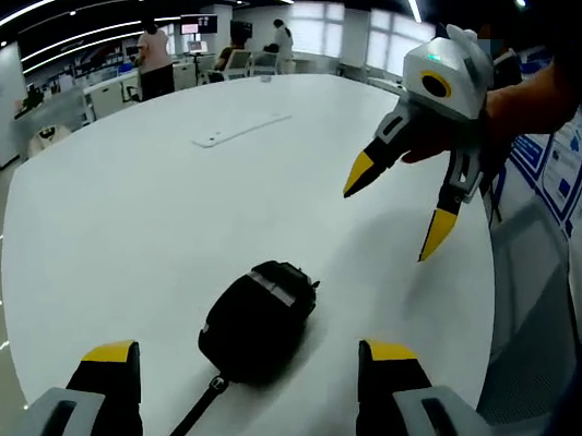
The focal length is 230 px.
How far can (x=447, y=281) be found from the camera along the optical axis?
25.5cm

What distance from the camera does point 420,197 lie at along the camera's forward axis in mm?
394

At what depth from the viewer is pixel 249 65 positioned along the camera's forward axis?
2827mm

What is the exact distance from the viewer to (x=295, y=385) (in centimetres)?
15.6

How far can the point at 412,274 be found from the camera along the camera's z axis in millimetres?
258

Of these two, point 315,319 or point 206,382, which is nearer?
point 206,382

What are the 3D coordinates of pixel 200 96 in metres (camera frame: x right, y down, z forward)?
(-0.326, -0.470, 0.746)

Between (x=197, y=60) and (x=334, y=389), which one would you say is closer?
(x=334, y=389)

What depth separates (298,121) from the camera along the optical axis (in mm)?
584

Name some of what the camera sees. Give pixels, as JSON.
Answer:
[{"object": "black strap", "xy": [186, 425]}]

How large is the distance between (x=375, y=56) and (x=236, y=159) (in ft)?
18.957

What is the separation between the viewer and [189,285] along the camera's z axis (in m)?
0.210

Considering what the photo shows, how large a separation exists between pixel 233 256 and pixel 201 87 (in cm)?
96.4

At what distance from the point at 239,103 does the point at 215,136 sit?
301 mm

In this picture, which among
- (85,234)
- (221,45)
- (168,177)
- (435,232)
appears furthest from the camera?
(221,45)

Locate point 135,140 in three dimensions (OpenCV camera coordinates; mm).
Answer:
(-363, -196, 444)

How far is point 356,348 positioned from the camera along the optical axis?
18.6 cm

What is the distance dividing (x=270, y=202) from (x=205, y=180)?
0.367 feet
